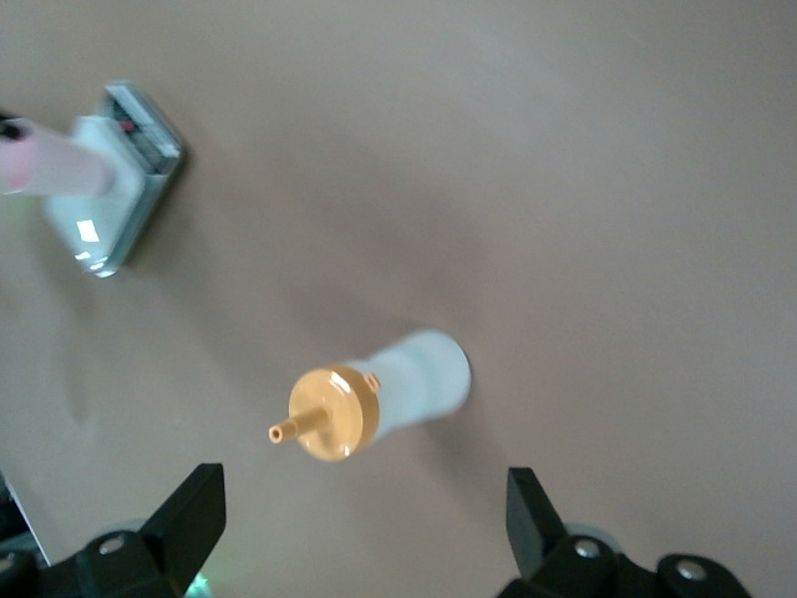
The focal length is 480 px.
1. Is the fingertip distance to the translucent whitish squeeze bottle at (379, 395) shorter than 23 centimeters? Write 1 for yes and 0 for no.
1
